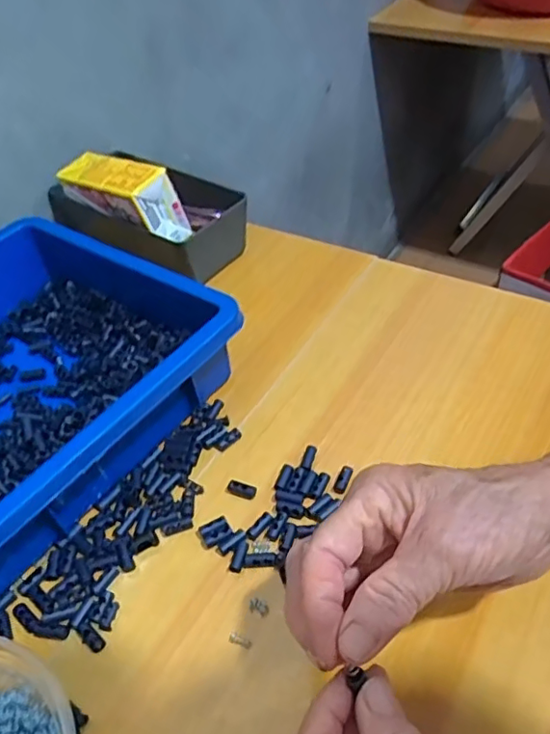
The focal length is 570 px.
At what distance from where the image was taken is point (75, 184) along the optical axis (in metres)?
0.551

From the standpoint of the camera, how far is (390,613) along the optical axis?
215mm

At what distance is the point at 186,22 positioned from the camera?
2.190 ft

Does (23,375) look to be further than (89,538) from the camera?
Yes

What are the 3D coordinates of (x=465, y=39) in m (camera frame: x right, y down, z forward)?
(0.296, -0.491, 0.933)

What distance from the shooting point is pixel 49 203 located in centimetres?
58.6

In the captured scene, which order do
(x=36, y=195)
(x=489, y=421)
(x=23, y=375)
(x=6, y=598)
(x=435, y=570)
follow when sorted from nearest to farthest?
(x=435, y=570), (x=6, y=598), (x=489, y=421), (x=23, y=375), (x=36, y=195)

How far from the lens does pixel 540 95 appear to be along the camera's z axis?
1.039 m

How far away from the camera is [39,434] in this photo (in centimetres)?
41.0

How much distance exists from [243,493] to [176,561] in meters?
0.060

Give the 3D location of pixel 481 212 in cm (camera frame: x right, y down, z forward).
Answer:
(45.0, -32.5, 126.4)

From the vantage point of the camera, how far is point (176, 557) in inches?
13.77

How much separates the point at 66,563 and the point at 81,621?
42 millimetres

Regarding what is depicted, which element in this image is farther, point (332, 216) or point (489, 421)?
point (332, 216)

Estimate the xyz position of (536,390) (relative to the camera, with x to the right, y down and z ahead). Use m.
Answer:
(0.192, 0.018, 0.406)

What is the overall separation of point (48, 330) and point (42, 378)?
1.94 inches

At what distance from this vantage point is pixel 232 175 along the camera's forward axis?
2.595 ft

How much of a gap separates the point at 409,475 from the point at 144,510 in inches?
7.66

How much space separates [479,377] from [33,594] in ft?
1.091

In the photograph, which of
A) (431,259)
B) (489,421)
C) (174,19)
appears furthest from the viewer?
(431,259)

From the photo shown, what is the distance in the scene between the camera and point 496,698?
0.262 meters

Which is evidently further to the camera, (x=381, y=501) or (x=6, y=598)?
(x=6, y=598)

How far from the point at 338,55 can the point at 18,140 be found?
1.772 ft
